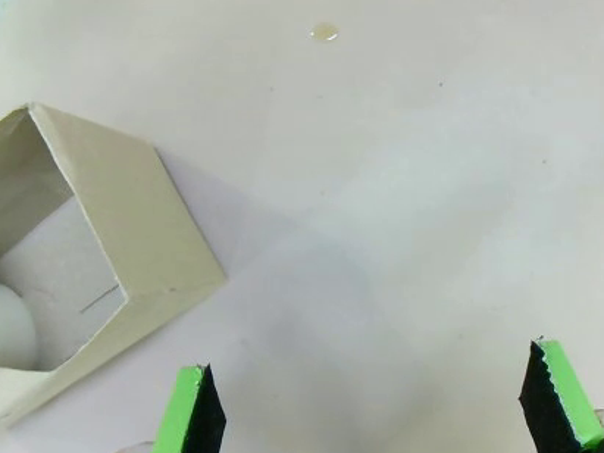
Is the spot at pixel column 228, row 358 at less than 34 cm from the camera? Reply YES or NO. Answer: YES
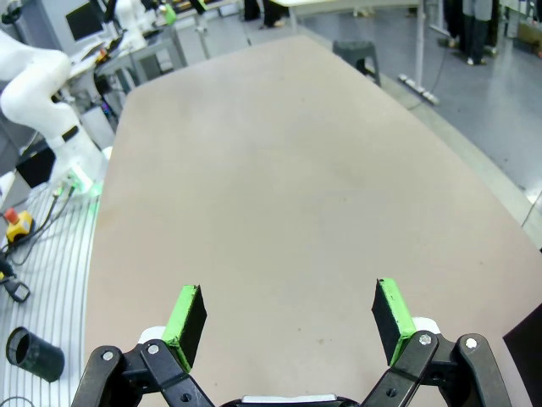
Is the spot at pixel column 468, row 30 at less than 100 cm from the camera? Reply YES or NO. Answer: NO
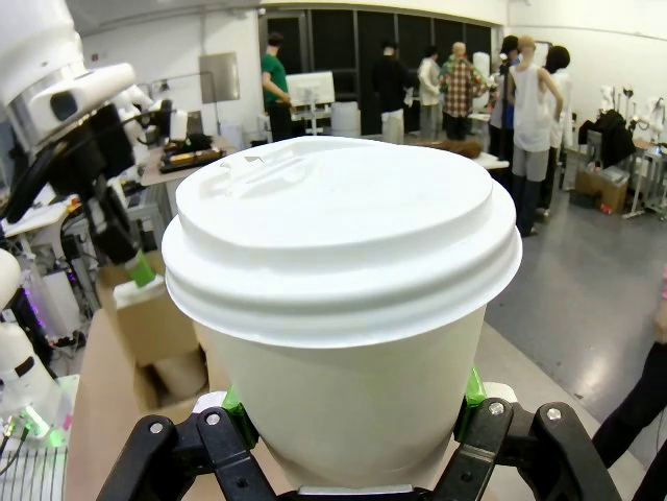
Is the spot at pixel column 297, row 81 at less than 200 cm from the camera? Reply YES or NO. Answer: NO
